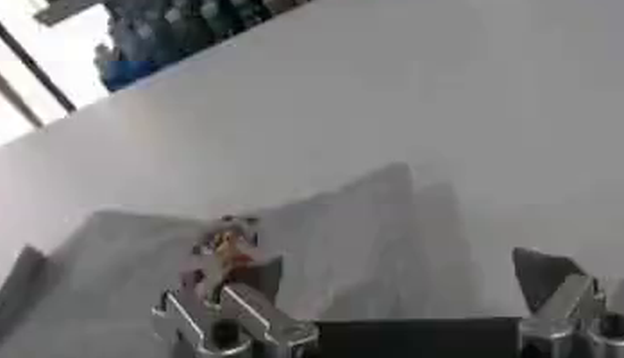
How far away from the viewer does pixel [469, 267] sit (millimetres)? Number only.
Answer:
253
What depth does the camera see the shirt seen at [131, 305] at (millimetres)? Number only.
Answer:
347
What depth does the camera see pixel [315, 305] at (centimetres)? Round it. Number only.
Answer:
28
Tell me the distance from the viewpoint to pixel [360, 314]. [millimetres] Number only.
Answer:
264
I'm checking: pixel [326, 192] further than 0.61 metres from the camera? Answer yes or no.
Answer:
No
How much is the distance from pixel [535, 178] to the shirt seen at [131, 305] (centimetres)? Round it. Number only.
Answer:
23
